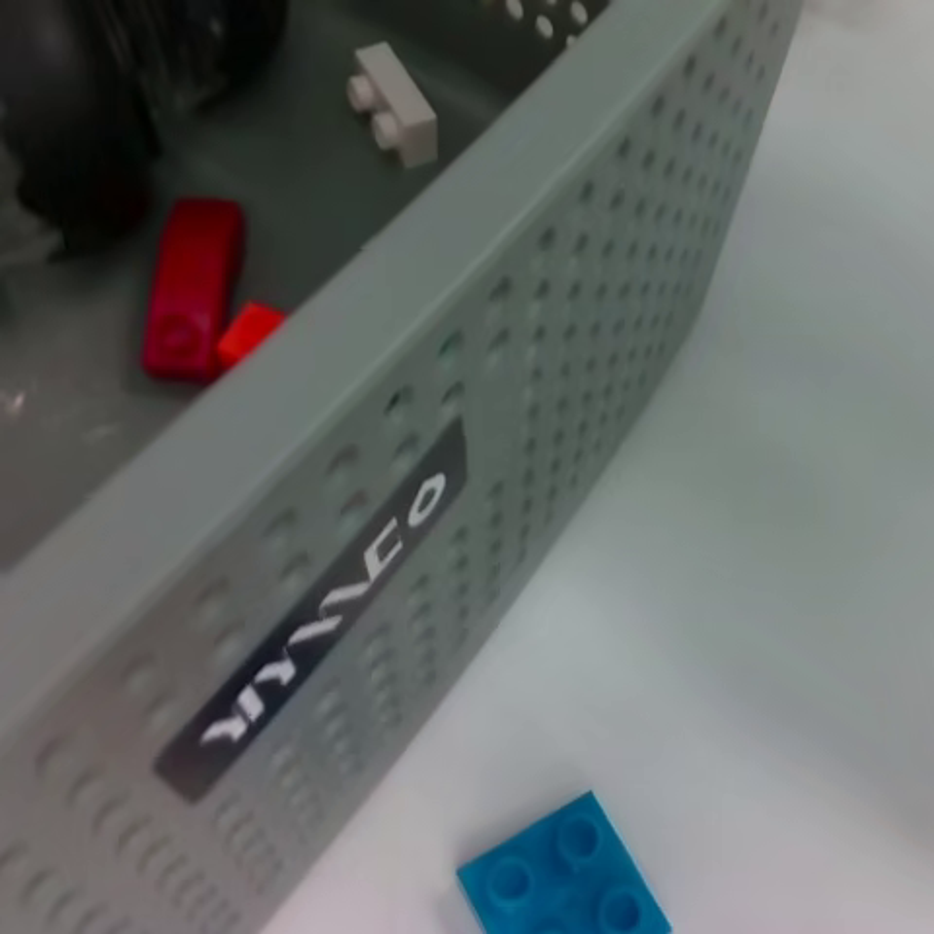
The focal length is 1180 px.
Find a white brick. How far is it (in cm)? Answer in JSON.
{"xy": [394, 107], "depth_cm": 31.4}
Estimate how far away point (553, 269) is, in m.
0.161
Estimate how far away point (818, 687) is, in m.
0.265
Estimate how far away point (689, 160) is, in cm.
19.9
